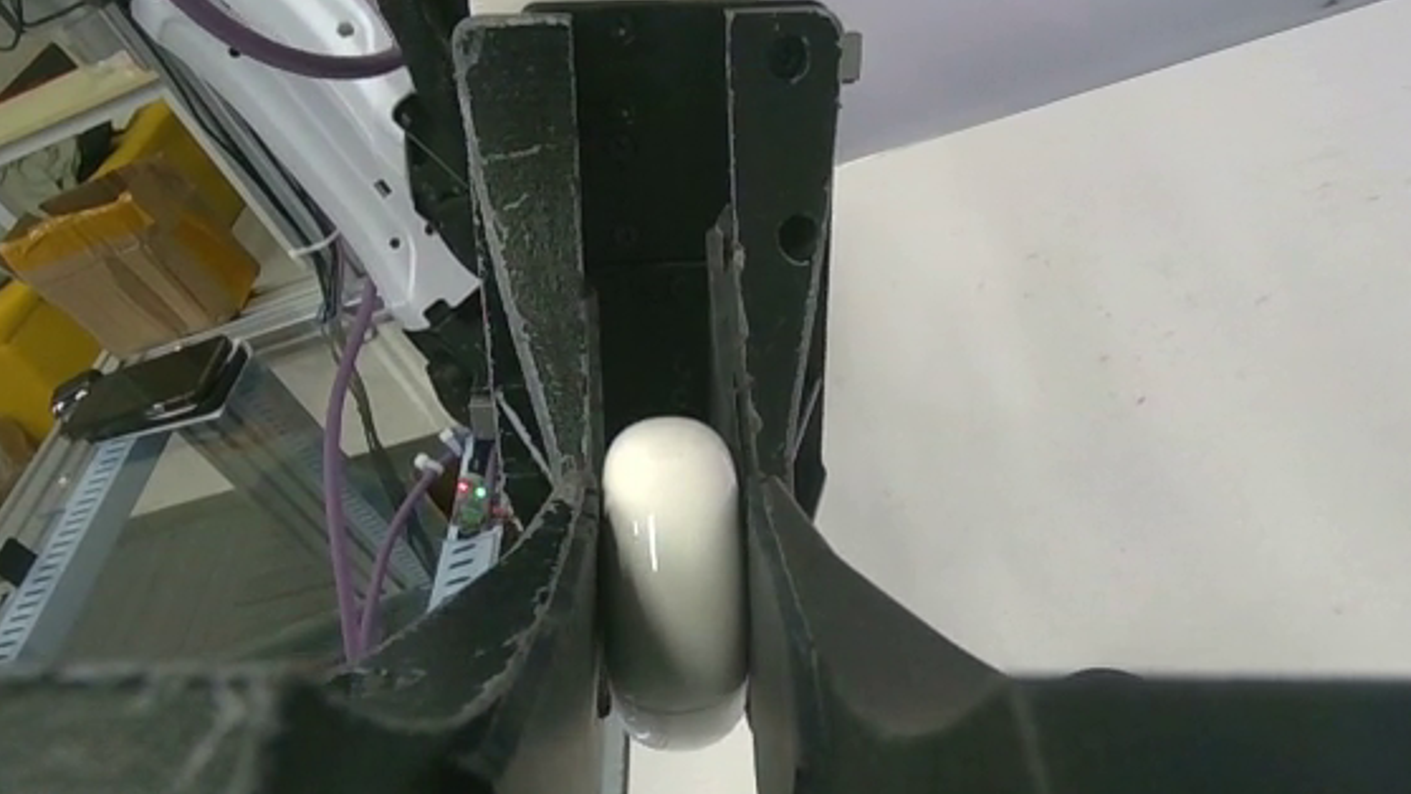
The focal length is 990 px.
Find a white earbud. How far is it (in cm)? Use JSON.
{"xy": [671, 562], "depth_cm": 12.6}
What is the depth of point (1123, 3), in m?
0.737
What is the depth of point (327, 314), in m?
0.813
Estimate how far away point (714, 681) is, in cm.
12.7
